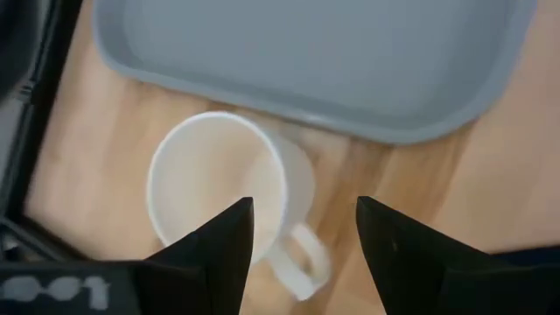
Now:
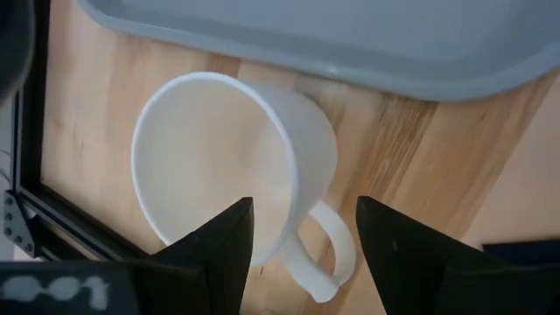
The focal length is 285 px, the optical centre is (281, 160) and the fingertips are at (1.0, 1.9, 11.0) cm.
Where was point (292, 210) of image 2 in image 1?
[281, 225]
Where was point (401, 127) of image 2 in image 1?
[365, 166]
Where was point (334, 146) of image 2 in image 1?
[313, 180]
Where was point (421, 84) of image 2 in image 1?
[382, 129]
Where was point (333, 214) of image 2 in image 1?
[311, 238]
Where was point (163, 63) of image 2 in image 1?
[167, 107]
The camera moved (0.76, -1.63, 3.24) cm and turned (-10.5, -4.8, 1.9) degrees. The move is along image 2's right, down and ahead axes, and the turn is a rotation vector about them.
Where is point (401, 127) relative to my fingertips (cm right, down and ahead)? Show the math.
Same point in image 1: (365, 166)
Lens distortion: small
With the camera's turn undone = (365, 166) rotated by (10.5, 4.8, -1.9) degrees = (392, 109)
Shift in y = 109 - 127 = -18 px
Pixels from centre = 109 - 160 = -51 px
Depth = (focal length * move down - pixels from centre * move ahead) / shift = (285 * (-1.63) - (-51) * 3.24) / (-18) = (-464.55 - (-165.24)) / (-18) = -299.31 / (-18) = 16.6 cm
Right of the camera = (x - centre x) * depth / focal length = (401 - 281) * 16.6 / 285 = 7.0 cm
Down from the camera = (y - centre y) * depth / focal length = (127 - 160) * 16.6 / 285 = -1.9 cm
From the fingertips = (right, down, depth) - fingertips = (7.0, -1.9, 16.6) - (1.0, 1.9, 11.0) = (6.0, -3.8, 5.6) cm
Is that point where the fingertips would close? no
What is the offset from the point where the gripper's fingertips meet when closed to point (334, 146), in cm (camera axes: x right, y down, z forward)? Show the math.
Same point in image 1: (313, 180)
Lens distortion: small
With the camera's turn undone = (313, 180) rotated by (10.5, 4.8, -1.9) degrees = (338, 126)
Shift in y = 126 - 146 = -20 px
Pixels from centre = 126 - 160 = -34 px
Depth = (focal length * move down - pixels from centre * move ahead) / shift = (285 * (-1.63) - (-34) * 3.24) / (-20) = (-464.55 - (-110.16)) / (-20) = -354.39 / (-20) = 17.7 cm
Right of the camera = (x - centre x) * depth / focal length = (334 - 281) * 17.7 / 285 = 3.3 cm
Down from the camera = (y - centre y) * depth / focal length = (146 - 160) * 17.7 / 285 = -0.9 cm
From the fingertips = (right, down, depth) - fingertips = (3.3, -0.9, 17.7) - (1.0, 1.9, 11.0) = (2.3, -2.8, 6.7) cm
Is that point where the fingertips would close? no
